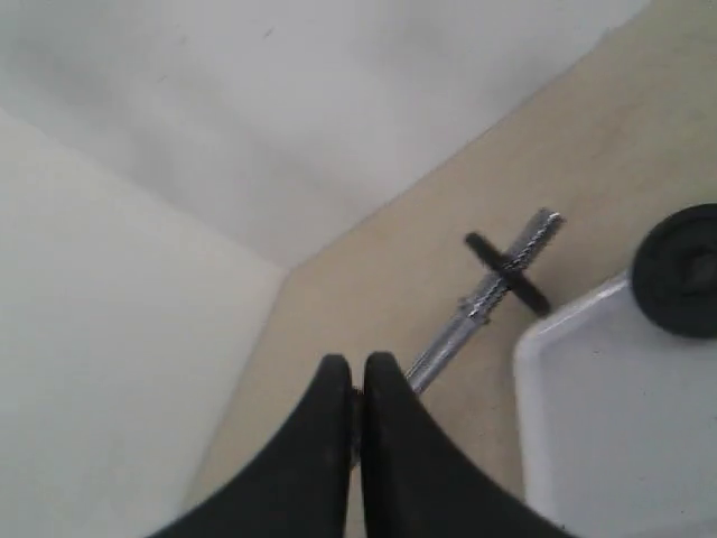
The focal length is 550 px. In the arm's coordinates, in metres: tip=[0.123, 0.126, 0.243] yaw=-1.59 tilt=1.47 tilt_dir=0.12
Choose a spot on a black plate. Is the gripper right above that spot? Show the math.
Black plate: at (681, 269)
Where the gripper would land: below the image
Gap right in the image ≈ 0.048 m
Gap up in the image ≈ 0.221 m
Image right, in the arm's axes = (cos(yaw), sin(yaw)) = (cos(-1.59), sin(-1.59)) = (-0.019, -1.000)
Image up, in the arm's axes = (-sin(yaw), cos(yaw)) = (1.000, -0.019)
Move = gap right × image right + gap up × image up = 0.048 × (-0.019, -1.000) + 0.221 × (1.000, -0.019) = (0.220, -0.052) m
Goal = tip + move = (0.123, 0.126) + (0.220, -0.052) = (0.343, 0.074) m
Distance to move = √(0.220² + (-0.052)²) = 0.226 m
Lined up (within 0.02 m)? 0.226 ≥ 0.02, so no
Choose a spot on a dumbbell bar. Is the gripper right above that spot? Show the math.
Dumbbell bar: at (471, 316)
Where the gripper would land: below the image
Gap right in the image ≈ -0.097 m
Gap up in the image ≈ 0.292 m
Image right, in the arm's axes = (cos(yaw), sin(yaw)) = (cos(-1.59), sin(-1.59)) = (-0.019, -1.000)
Image up, in the arm's axes = (-sin(yaw), cos(yaw)) = (1.000, -0.019)
Move = gap right × image right + gap up × image up = -0.097 × (-0.019, -1.000) + 0.292 × (1.000, -0.019) = (0.294, 0.091) m
Goal = tip + move = (0.123, 0.126) + (0.294, 0.091) = (0.417, 0.217) m
Distance to move = √(0.294² + 0.091²) = 0.308 m
Lined up (within 0.02 m)? 0.308 ≥ 0.02, so no
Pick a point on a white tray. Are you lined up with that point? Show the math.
White tray: at (605, 425)
Where the gripper would land: below the image
Gap right in the image ≈ -0.054 m
Gap up in the image ≈ 0.173 m
Image right, in the arm's axes = (cos(yaw), sin(yaw)) = (cos(-1.59), sin(-1.59)) = (-0.019, -1.000)
Image up, in the arm's axes = (-sin(yaw), cos(yaw)) = (1.000, -0.019)
Move = gap right × image right + gap up × image up = -0.054 × (-0.019, -1.000) + 0.173 × (1.000, -0.019) = (0.174, 0.051) m
Goal = tip + move = (0.123, 0.126) + (0.174, 0.051) = (0.297, 0.177) m
Distance to move = √(0.174² + 0.051²) = 0.181 m
Lined up (within 0.02 m)? 0.181 ≥ 0.02, so no
